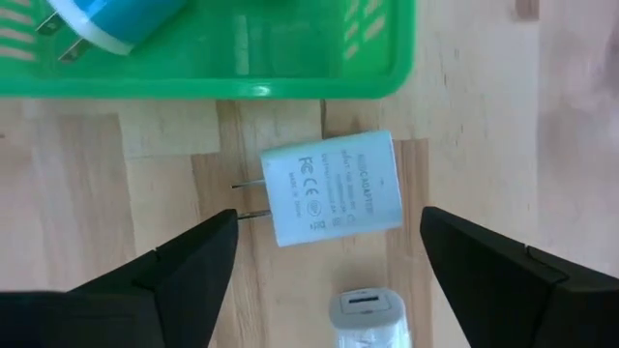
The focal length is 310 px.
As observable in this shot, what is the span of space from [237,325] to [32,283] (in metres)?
0.10

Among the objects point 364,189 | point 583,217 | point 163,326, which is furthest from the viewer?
point 583,217

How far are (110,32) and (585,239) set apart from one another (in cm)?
20.1

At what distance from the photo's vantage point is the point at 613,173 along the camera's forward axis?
5.00 inches

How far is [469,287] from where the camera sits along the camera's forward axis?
3.21 inches

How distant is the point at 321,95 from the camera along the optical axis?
0.07 metres

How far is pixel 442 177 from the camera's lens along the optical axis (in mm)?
131

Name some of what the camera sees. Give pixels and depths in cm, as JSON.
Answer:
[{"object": "blue charger", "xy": [115, 23], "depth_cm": 10.6}, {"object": "white plug charger", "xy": [333, 188], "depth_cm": 11.0}, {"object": "green tray", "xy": [289, 89], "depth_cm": 7.5}]

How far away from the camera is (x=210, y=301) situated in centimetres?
8.2

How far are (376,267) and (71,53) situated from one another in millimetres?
148

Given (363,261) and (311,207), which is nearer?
(311,207)

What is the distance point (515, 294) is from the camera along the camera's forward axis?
66 millimetres

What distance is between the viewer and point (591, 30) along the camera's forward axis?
12.2 cm

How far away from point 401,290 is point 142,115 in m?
0.14

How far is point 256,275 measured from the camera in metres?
0.14

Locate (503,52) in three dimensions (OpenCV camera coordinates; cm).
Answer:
(7.9, -4.8, 12.5)

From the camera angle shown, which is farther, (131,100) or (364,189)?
(131,100)

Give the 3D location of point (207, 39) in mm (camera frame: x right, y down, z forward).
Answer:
(-41, -55, 129)
